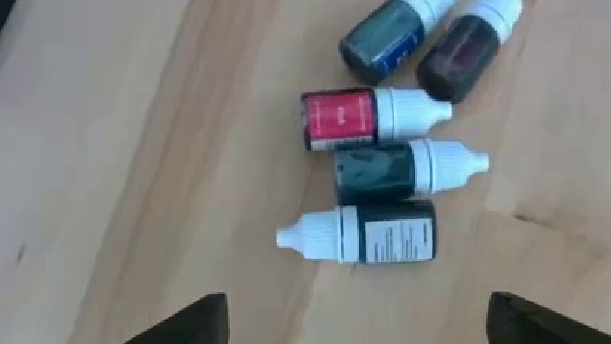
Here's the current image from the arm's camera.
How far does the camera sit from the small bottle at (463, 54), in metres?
About 0.153m
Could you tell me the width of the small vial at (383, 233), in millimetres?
About 17mm
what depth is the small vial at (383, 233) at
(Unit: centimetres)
About 14.1cm
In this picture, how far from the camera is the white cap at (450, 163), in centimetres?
About 14.8cm
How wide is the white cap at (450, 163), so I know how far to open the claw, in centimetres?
About 1.4cm
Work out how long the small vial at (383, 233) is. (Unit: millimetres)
About 47mm
